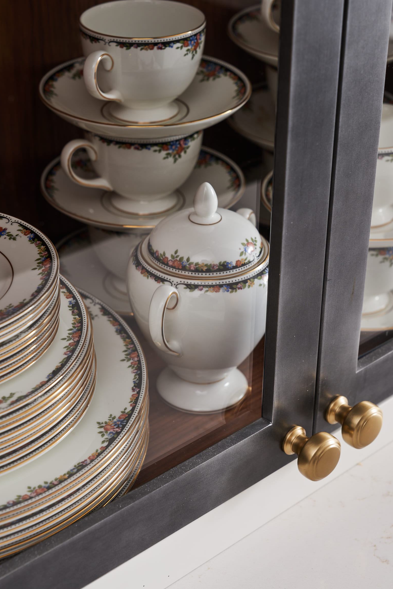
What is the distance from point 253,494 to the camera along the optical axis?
1.60ft

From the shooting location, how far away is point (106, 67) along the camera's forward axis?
47 cm

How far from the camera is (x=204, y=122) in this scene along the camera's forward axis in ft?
1.56

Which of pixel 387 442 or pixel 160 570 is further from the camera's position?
pixel 387 442

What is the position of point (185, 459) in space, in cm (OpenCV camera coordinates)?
(-1, 10, 43)

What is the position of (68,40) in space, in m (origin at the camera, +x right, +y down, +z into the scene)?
(-0.10, -0.19, 0.53)

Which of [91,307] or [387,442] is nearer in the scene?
[91,307]

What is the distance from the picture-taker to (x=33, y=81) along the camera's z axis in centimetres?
52

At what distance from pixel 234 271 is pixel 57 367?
12cm

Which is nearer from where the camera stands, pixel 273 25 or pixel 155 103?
pixel 273 25

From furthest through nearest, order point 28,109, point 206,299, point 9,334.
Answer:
point 28,109 > point 206,299 > point 9,334

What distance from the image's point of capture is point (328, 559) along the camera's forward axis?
1.64 ft

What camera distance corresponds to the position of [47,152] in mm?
537

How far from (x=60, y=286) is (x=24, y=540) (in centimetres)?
17

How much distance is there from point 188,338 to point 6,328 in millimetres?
130

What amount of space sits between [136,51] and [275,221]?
0.52 feet

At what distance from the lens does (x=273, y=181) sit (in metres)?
0.39

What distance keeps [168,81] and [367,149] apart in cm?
15

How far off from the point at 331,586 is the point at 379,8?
0.37 m

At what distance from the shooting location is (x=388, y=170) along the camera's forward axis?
0.47 metres

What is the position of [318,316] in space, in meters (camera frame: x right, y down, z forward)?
(0.08, 0.01, 0.44)

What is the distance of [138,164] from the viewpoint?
1.64 ft

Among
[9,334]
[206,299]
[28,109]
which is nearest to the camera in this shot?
[9,334]
